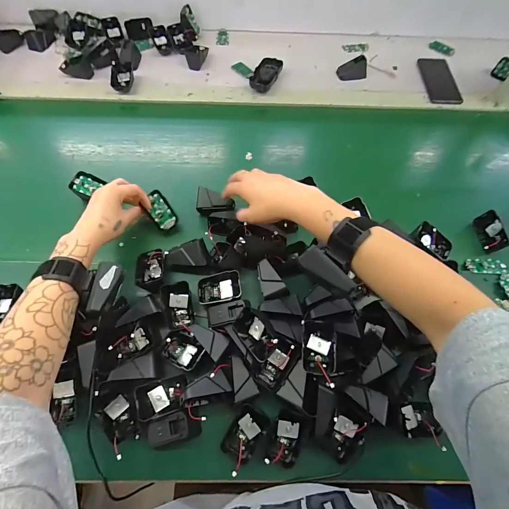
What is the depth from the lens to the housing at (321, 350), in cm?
39.1
